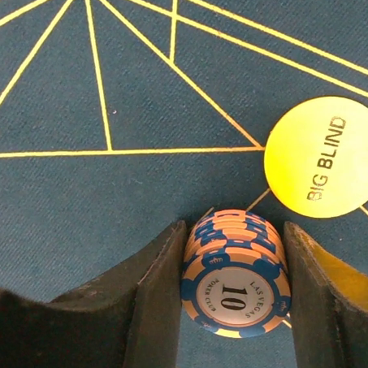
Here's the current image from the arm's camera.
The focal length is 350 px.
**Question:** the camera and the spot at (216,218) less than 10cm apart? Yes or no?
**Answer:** no

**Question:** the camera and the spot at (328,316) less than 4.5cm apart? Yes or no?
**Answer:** no

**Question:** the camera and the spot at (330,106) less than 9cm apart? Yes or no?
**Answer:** no

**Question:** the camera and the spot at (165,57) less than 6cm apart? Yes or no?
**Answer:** no

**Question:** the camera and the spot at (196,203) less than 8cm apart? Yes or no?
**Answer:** no

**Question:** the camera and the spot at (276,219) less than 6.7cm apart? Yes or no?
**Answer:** no

